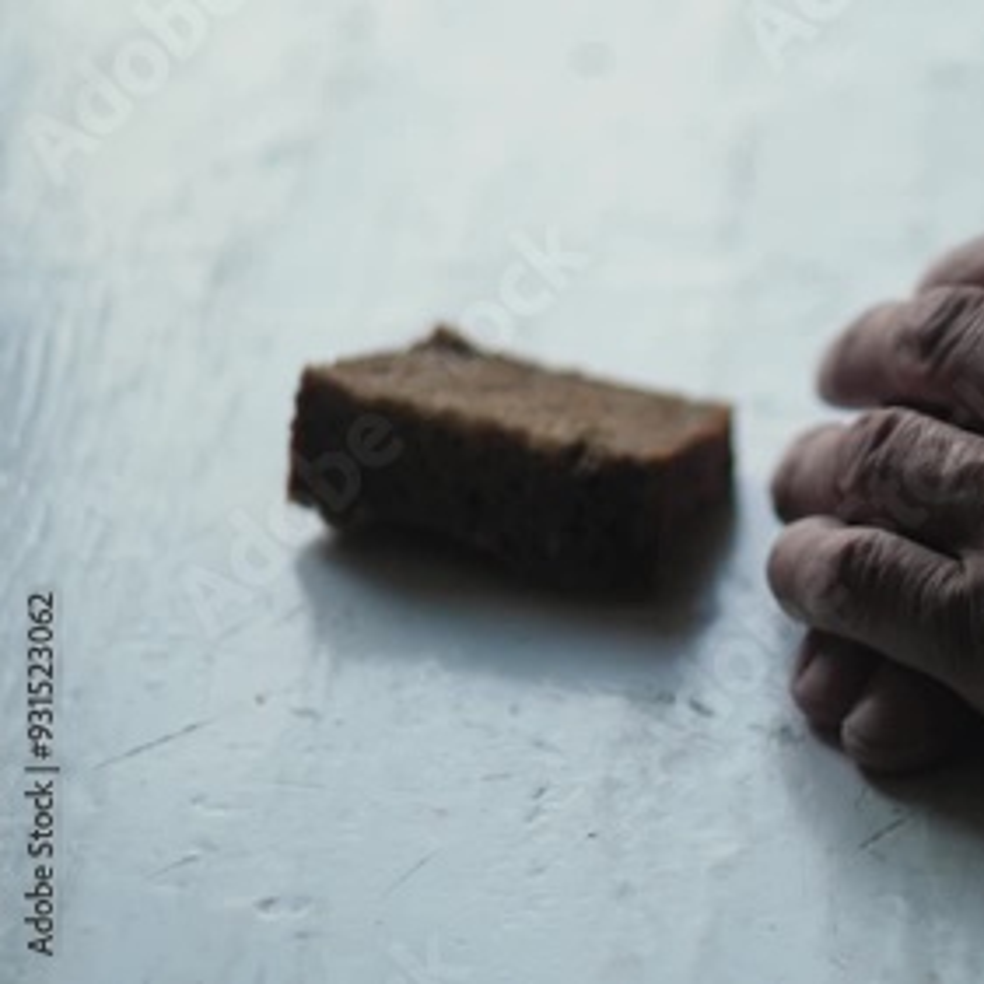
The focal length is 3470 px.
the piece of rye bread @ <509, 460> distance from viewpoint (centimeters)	62.5
